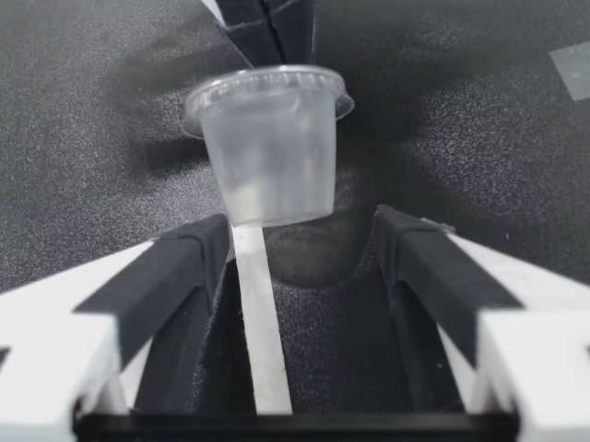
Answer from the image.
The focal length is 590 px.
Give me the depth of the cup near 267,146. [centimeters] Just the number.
13.0

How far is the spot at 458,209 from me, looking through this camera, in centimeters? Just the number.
16.3

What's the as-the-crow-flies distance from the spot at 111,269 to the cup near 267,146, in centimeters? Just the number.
5.4

